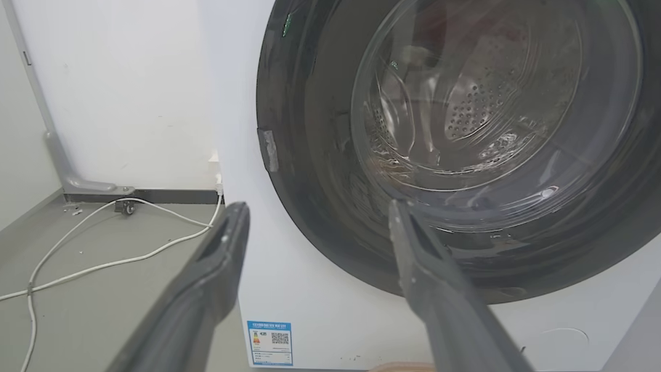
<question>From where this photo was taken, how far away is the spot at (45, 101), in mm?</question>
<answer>Depth: 1024 mm.</answer>
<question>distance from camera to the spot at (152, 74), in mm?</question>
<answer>The spot at (152, 74) sits about 988 mm away.</answer>
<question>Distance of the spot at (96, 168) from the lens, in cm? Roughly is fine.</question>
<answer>114 cm from the camera.</answer>
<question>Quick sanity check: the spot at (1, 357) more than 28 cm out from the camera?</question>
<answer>yes</answer>
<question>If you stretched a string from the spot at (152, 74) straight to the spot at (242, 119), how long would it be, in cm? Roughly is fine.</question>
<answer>75 cm or so.</answer>
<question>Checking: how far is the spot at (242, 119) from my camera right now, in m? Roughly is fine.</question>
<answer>Somewhere near 0.39 m.</answer>
